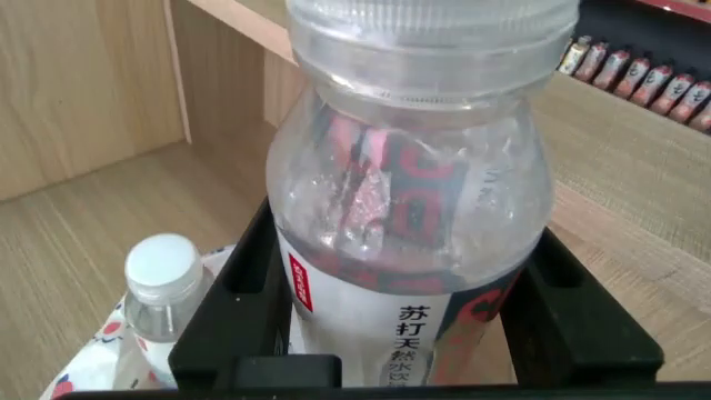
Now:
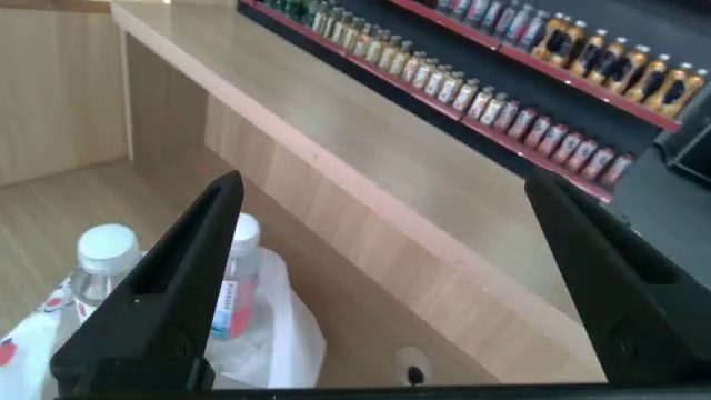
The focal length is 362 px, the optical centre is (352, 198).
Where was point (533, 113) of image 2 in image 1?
[627, 56]
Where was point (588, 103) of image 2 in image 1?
[703, 35]
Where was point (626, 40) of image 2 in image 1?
out of view
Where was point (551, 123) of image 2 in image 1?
[651, 66]
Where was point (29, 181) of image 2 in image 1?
[88, 173]
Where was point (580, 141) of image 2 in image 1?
[690, 85]
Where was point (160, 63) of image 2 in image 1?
[210, 26]
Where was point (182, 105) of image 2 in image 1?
[238, 74]
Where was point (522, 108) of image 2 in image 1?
[612, 51]
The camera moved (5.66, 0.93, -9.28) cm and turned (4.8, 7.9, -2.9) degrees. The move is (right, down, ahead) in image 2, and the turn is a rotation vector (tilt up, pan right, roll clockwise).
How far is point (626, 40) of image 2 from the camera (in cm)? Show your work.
In image 1: out of view, so can't triangulate
Depth by eye ≈ 146.5 cm
